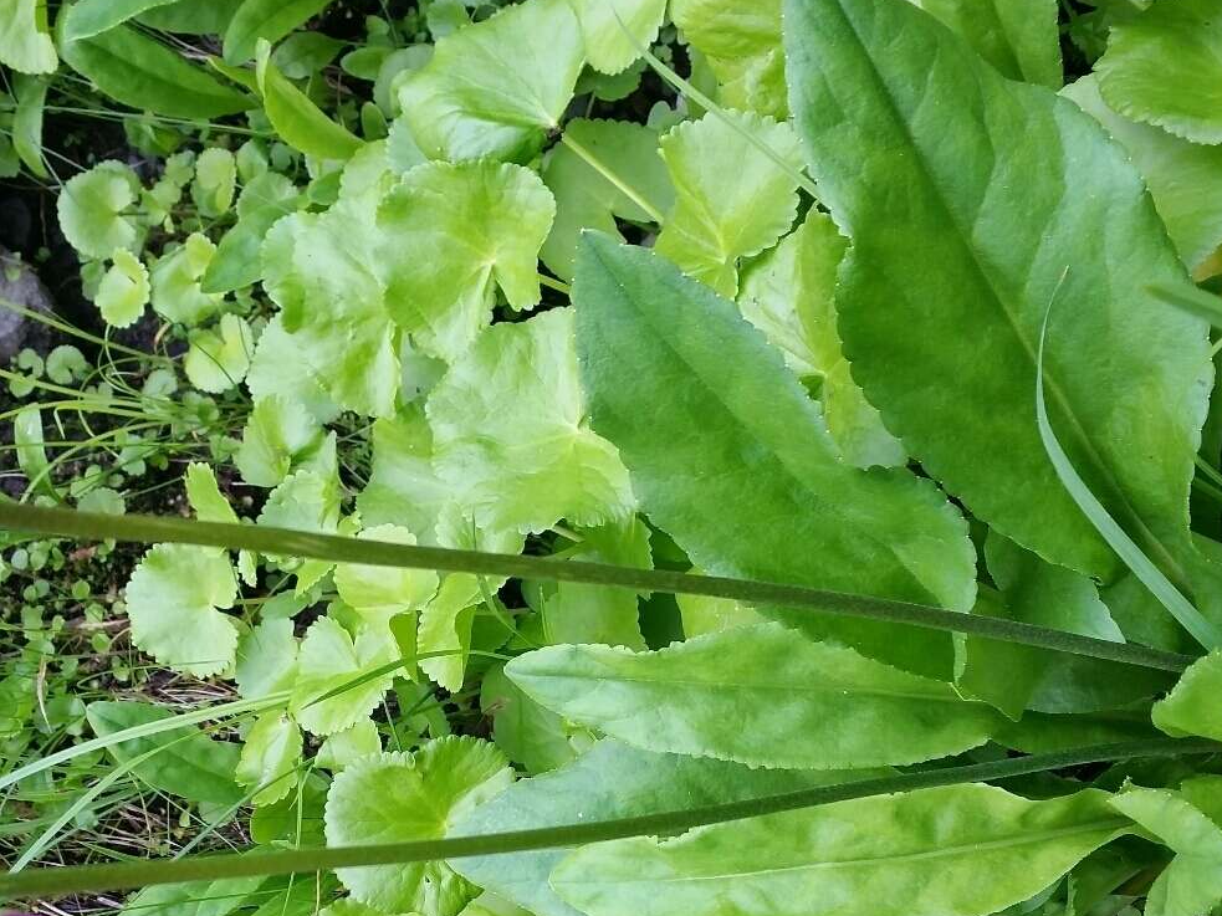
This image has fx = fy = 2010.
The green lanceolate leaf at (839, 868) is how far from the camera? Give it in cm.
35.0
